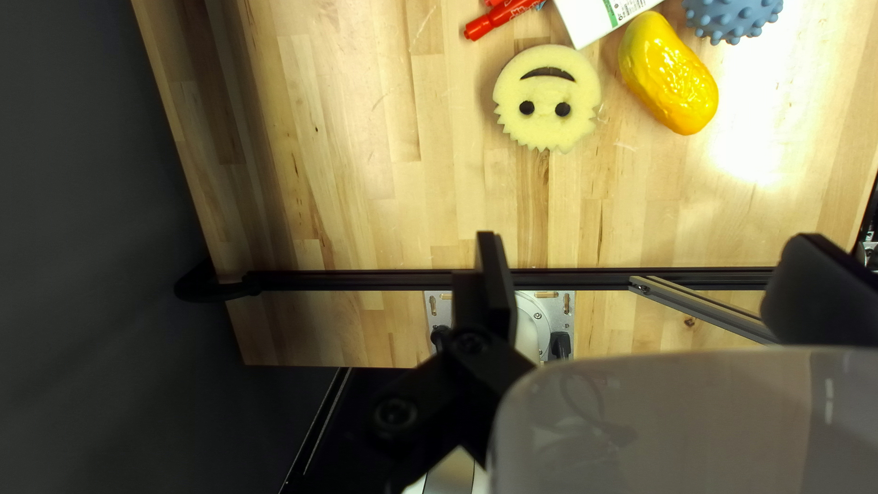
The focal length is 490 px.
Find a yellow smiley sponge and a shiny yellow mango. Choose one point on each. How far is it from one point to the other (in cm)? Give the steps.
Yellow smiley sponge: pixel (547, 88), depth ≈ 46.6 cm
Shiny yellow mango: pixel (669, 79), depth ≈ 43.7 cm
Difference across the image ≈ 10.3 cm
Depth difference = 46.6 − 43.7 = 2.9 cm
Total distance = √(difference across the image² + depth difference²) = √(10.3² + 2.9²) = 10.7 cm
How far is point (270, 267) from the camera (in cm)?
64.2
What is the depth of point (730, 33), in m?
0.405
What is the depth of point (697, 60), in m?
0.438
